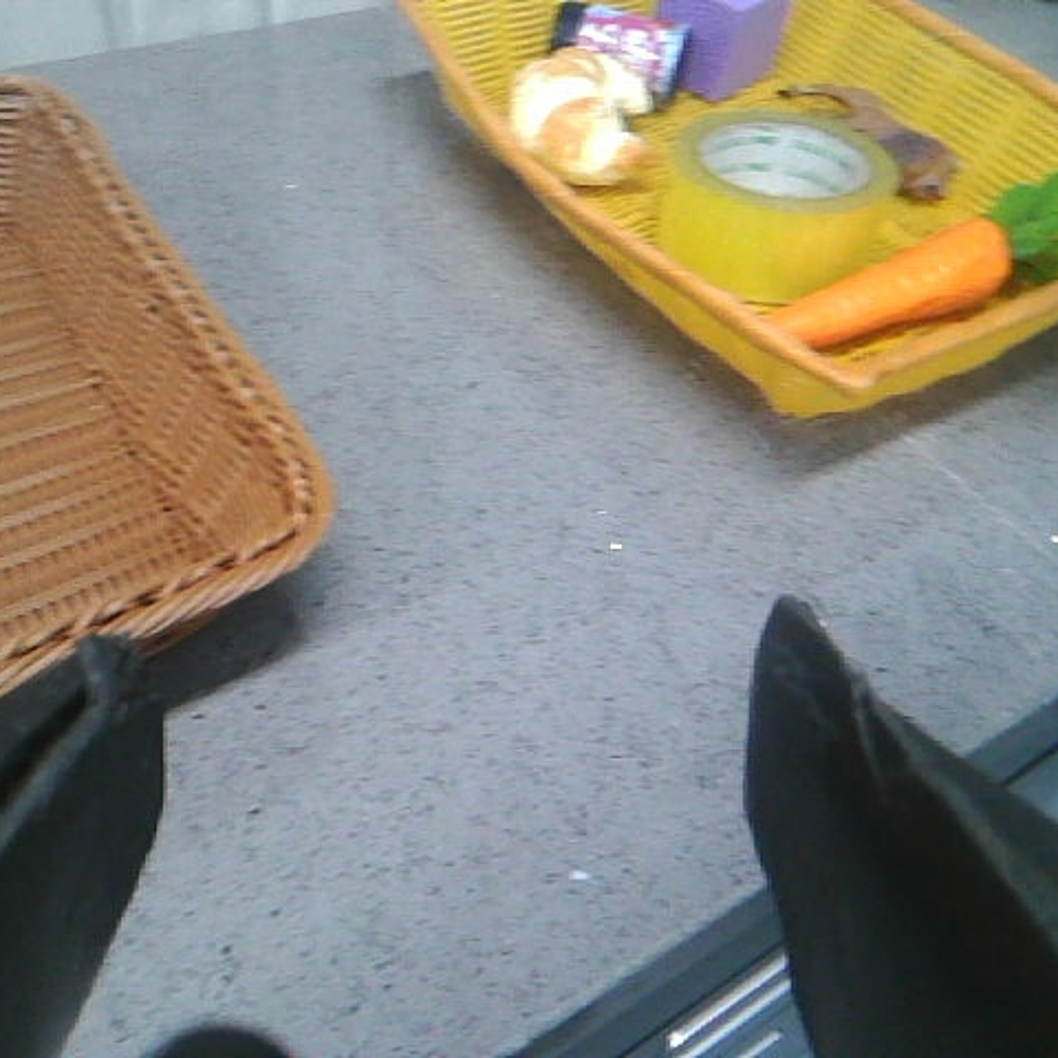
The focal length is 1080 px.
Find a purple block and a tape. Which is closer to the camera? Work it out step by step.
Purple block: at (732, 45), depth ≈ 64.6 cm
Tape: at (776, 203), depth ≈ 50.3 cm
Compare the depths: 50.3 < 64.6
Answer: tape
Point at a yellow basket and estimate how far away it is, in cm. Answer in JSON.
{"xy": [1017, 126], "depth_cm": 59.2}
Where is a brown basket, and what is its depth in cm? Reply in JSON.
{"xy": [36, 452], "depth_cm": 42.0}
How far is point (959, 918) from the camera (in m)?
0.076
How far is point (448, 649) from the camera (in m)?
0.385
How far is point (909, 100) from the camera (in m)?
0.638
